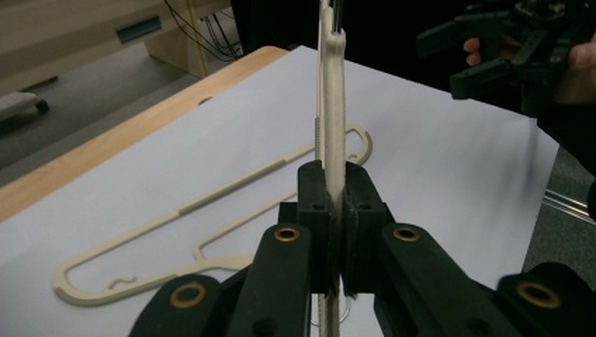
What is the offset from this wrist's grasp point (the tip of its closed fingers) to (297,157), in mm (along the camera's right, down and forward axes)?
(-11, -22, 307)

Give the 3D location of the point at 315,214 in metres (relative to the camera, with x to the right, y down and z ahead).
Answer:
(0.004, 0.012, 0.078)

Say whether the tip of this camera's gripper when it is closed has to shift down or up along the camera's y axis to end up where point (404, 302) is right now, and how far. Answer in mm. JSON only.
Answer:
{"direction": "down", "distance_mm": 19}

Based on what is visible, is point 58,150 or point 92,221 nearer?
point 92,221

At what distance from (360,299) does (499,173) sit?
255 millimetres

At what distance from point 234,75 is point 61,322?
0.488m

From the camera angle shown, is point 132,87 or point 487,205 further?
point 132,87

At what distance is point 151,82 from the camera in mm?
1751

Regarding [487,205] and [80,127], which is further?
[80,127]

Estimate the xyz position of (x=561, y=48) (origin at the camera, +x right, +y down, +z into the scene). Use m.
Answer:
(0.202, -0.092, 0.233)

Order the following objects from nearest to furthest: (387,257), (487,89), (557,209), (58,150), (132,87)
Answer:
(387,257) < (487,89) < (557,209) < (58,150) < (132,87)

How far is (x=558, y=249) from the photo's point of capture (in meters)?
1.000

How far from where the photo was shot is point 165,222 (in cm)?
35.2

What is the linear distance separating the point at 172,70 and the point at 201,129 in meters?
1.574

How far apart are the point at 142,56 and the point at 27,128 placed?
79.0 cm

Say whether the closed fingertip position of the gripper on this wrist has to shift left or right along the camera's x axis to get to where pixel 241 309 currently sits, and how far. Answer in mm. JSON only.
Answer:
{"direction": "left", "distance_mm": 19}

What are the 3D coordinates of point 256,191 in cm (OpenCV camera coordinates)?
(-5.3, 2.9, 38.4)

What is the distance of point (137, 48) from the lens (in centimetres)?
205.9

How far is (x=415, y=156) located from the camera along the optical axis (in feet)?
1.374

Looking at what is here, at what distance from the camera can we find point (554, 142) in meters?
0.427

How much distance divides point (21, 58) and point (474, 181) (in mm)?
1488

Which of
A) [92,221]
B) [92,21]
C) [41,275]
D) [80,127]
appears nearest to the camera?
[41,275]

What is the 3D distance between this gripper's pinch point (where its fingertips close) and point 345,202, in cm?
2.8

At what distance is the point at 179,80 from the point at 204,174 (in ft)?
5.060

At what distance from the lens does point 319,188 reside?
89 millimetres

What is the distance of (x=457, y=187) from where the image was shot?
1.240ft

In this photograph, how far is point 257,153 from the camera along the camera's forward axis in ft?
1.415
